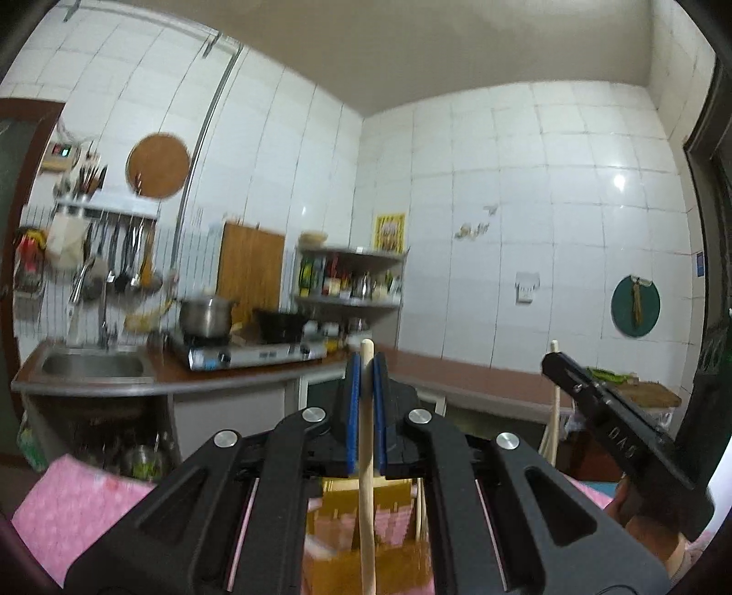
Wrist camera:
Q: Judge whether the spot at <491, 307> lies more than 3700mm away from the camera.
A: No.
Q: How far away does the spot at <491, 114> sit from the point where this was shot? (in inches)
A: 62.0in.
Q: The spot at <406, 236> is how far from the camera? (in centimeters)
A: 195.5cm.
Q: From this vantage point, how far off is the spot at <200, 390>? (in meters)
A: 0.870m.
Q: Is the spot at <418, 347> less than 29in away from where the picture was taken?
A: No.
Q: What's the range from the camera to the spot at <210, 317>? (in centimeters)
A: 102.9cm.
